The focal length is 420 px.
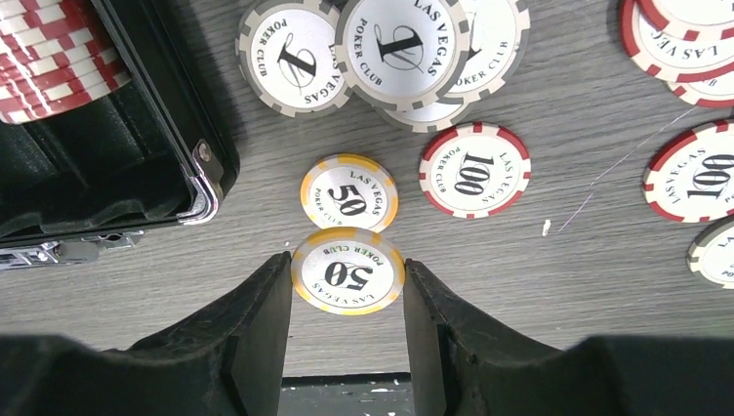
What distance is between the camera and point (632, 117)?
0.14 meters

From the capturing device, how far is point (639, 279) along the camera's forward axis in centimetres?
18.2

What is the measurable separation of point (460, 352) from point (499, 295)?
0.14 meters

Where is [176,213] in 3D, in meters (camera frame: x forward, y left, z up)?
(0.142, 0.065, -0.002)

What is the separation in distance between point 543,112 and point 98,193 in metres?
0.16

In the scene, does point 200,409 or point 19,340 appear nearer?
point 19,340

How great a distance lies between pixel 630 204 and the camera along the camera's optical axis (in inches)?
6.33

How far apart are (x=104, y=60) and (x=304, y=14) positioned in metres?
0.06

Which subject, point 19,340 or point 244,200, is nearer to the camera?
point 19,340

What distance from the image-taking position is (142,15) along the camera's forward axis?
0.11 meters

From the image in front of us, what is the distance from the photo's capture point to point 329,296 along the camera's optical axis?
147 millimetres

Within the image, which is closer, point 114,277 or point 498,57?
point 498,57

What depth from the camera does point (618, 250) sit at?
174 mm

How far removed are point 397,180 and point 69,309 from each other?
22.3 cm

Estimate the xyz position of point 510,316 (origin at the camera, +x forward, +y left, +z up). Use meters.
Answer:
(0.206, -0.070, -0.053)

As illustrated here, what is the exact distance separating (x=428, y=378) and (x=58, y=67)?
0.396 ft

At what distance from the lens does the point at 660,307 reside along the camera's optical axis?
19.0cm

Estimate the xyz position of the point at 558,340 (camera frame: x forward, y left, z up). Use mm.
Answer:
(212, -96, -67)

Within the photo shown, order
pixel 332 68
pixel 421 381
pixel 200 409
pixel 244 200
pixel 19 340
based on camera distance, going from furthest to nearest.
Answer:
pixel 244 200
pixel 332 68
pixel 421 381
pixel 200 409
pixel 19 340

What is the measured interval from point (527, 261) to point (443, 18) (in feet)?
0.36

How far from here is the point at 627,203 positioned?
0.526 ft

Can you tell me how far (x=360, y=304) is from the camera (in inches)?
5.83

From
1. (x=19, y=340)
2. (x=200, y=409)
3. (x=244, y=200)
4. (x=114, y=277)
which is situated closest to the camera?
(x=19, y=340)
